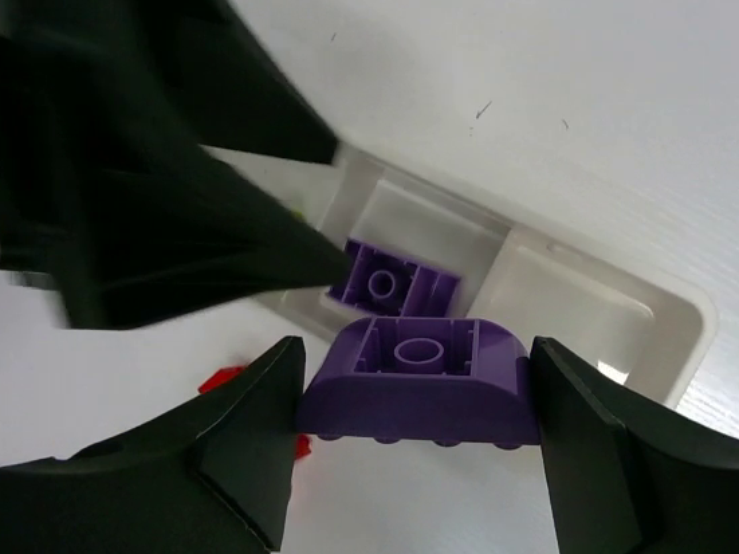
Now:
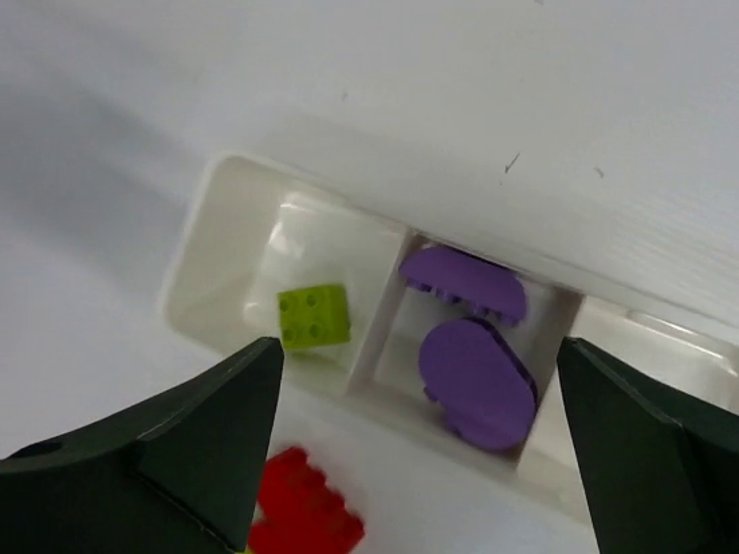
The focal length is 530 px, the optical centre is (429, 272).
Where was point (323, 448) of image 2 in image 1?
hidden
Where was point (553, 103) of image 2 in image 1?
[525, 49]
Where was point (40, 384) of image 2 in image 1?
[18, 293]
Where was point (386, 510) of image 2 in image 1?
hidden
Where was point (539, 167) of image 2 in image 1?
[506, 109]
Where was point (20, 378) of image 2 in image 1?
[0, 287]
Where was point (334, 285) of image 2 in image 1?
[297, 211]
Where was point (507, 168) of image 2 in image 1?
[475, 109]
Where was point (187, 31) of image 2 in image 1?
out of view
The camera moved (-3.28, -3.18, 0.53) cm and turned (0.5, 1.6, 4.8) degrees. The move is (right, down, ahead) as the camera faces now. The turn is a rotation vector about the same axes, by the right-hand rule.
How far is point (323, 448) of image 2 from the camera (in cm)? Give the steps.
Same point in image 1: hidden, so can't triangulate
Estimated depth: about 29.7 cm
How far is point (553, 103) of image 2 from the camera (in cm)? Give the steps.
Same point in image 1: (525, 49)
Lens distortion: small
With the camera's turn undone = (525, 49) rotated by (-0.5, -1.6, -4.8) degrees = (491, 49)
Parallax in x = 491 - 553 = -62 px
Pixels from centre = 491 - 429 = 62 px
Depth = (focal length * move right - pixels from centre * move ahead) / parallax = (530 * (-3.28) - 62 * 0.53) / (-62) = (-1738.4 - 32.86) / (-62) = -1771.26 / (-62) = 28.6 cm
